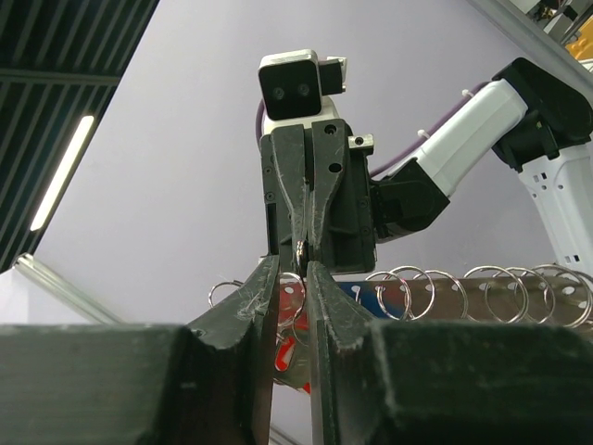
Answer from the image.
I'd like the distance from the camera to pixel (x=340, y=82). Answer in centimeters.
About 27.6 cm from the camera.
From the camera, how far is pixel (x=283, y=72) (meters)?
I'd say 0.259 m.
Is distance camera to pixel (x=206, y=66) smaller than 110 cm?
Yes.
